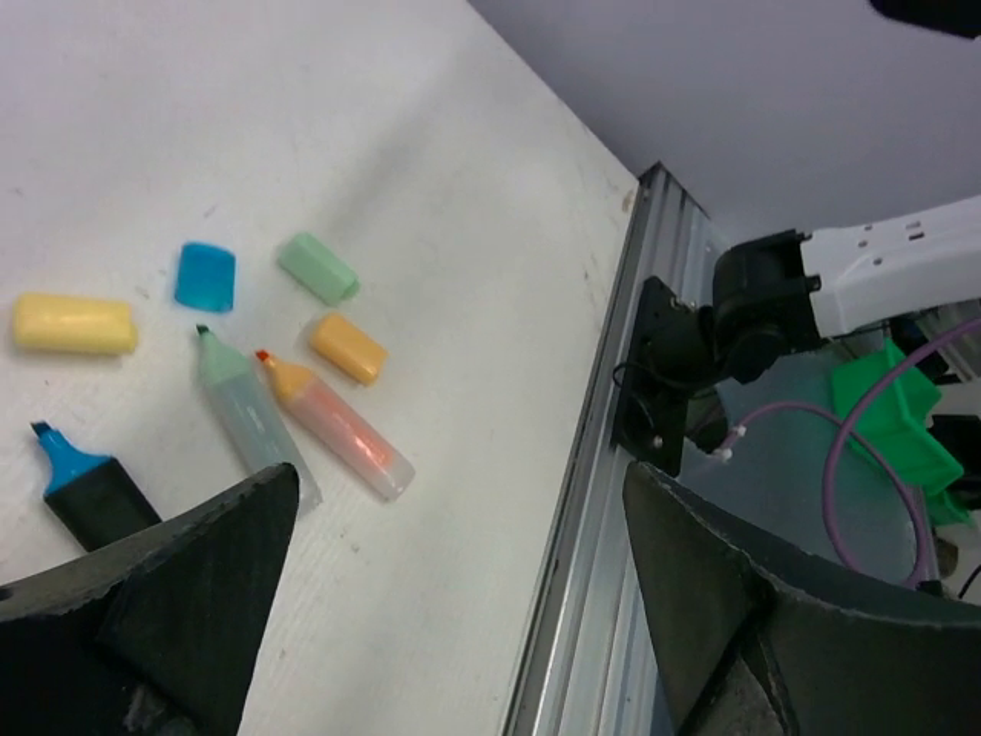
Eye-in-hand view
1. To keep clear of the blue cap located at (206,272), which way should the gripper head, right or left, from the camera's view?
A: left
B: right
B: right
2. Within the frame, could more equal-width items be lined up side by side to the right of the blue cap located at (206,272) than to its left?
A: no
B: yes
B: yes
